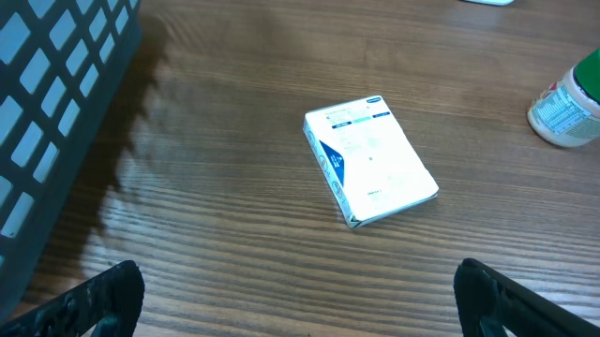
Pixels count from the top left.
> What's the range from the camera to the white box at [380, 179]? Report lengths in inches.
About 9.8 inches.
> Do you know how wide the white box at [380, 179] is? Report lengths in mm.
80 millimeters or so.
